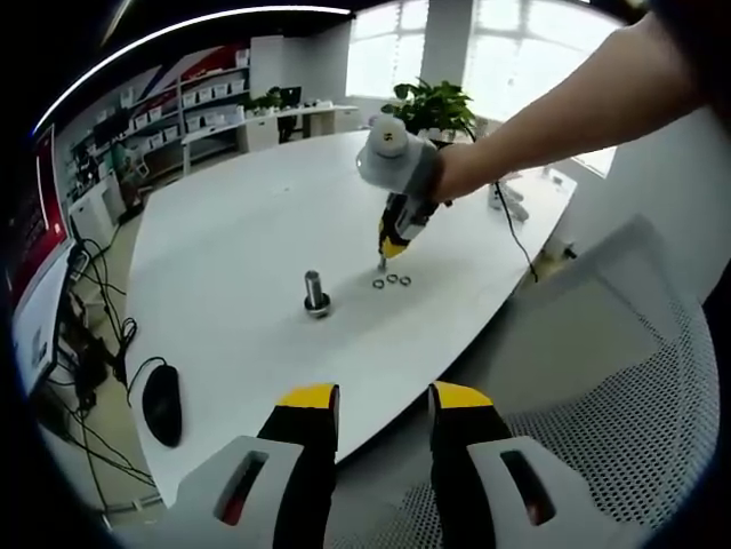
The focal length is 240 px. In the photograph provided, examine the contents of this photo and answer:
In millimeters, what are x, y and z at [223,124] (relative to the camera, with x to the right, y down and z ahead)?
(-1956, -1919, 2086)

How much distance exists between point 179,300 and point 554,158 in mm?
576

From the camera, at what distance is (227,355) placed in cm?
26.3

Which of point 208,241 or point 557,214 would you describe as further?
point 557,214

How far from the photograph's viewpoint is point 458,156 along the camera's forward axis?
0.754ft

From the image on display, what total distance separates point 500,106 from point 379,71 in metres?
2.02

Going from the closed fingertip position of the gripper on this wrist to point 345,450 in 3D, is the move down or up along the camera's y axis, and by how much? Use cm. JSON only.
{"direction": "down", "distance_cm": 12.8}

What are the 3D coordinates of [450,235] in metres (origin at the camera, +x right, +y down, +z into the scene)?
(0.150, -0.091, 0.493)

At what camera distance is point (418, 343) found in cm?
30.6

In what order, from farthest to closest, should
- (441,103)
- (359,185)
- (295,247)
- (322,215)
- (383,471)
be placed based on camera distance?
1. (441,103)
2. (359,185)
3. (322,215)
4. (295,247)
5. (383,471)

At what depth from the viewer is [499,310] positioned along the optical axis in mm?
369

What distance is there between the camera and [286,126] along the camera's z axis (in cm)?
288.4

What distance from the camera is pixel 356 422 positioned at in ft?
0.75

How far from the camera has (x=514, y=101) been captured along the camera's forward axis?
176.6cm

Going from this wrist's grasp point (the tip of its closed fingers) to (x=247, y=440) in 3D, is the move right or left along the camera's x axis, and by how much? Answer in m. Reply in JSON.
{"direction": "left", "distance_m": 0.040}

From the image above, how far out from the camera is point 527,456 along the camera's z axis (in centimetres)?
4.7

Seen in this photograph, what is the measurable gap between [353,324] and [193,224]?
0.51 m

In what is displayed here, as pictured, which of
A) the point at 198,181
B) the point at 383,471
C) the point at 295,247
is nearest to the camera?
the point at 383,471

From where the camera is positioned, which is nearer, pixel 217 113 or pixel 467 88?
pixel 467 88

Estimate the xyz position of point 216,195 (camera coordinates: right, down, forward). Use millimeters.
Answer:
(-504, -256, 590)

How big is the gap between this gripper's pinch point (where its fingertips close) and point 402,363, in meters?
0.17

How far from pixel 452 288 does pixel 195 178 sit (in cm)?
101.9

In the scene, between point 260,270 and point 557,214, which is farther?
point 557,214

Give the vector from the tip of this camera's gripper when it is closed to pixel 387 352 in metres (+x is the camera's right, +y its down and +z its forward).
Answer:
(0.012, 0.043, 0.169)

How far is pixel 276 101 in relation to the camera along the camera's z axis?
2371 millimetres

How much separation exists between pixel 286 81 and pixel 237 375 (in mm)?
5475

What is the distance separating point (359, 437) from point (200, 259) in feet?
1.41
